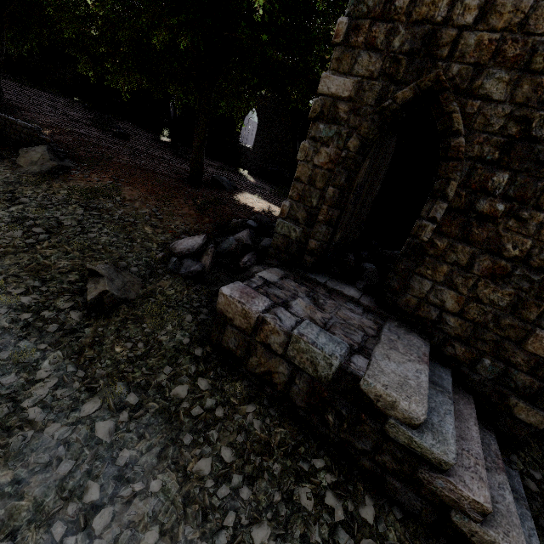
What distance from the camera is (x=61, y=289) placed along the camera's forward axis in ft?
17.4

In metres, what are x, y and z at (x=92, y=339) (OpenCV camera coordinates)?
(-3.07, 1.15, 4.65)

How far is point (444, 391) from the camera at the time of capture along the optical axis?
4.40 meters

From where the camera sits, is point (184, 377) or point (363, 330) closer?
point (184, 377)

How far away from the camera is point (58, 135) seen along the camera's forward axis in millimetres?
11406

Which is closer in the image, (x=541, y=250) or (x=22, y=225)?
(x=541, y=250)

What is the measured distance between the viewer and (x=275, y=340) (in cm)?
430

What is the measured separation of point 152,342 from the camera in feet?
16.0

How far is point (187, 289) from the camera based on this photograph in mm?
6156

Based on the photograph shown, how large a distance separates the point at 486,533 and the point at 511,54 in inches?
252

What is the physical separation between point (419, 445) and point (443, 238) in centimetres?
336

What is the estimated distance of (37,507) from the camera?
2.95 m

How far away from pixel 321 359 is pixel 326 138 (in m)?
4.29

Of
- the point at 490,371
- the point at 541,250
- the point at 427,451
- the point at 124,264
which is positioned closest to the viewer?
the point at 427,451

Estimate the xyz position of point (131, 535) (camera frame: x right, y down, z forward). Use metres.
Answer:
(-1.52, 2.86, 2.95)

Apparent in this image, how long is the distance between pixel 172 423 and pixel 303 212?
15.3 ft

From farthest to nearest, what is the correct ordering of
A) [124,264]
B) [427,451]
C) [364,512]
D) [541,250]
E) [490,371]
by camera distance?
[124,264] → [490,371] → [541,250] → [364,512] → [427,451]

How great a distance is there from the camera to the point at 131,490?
323 centimetres

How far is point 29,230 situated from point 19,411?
4624mm

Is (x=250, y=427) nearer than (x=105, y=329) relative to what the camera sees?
Yes

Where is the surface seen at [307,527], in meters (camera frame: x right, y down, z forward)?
(0.44, 3.18, 3.39)

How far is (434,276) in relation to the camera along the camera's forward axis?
506 centimetres

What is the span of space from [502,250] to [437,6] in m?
3.99
